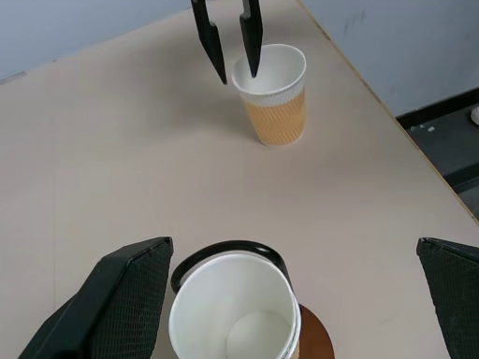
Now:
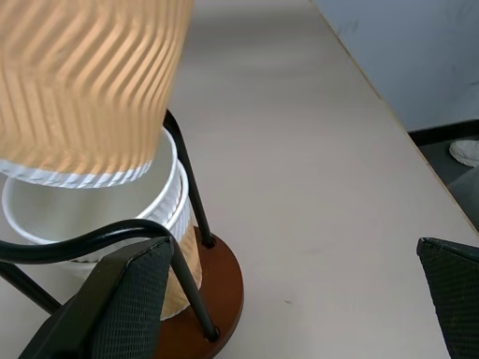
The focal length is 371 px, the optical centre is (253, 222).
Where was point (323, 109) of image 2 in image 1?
[365, 169]
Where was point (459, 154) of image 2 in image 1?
out of view
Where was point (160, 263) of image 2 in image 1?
on the gripper
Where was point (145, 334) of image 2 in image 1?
on the gripper
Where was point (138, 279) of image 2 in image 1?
on the gripper
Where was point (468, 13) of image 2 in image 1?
out of view
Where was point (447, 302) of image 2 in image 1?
on the gripper
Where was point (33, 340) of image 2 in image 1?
on the gripper
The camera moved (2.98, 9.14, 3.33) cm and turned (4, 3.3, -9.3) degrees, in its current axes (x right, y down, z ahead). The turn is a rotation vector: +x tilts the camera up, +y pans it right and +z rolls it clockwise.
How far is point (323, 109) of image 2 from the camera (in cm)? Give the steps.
Match in image 1: (365, 169)
Lens distortion: small
Corrected for the turn = (365, 169) rotated by (-4, -3.3, 9.3) degrees = (346, 212)
Shift in y = 212 - 109 = 103 px
Pixels from centre = 212 - 222 = -10 px
Depth = (focal length × move down - pixels from centre × move ahead) / shift = (371 × 9.14 - (-10) × 3.33) / 103 = (3390.94 - (-33.3)) / 103 = 3424.24 / 103 = 33.2 cm
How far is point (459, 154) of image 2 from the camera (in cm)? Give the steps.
Match in image 1: out of view, so can't triangulate
Depth ≈ 114.2 cm
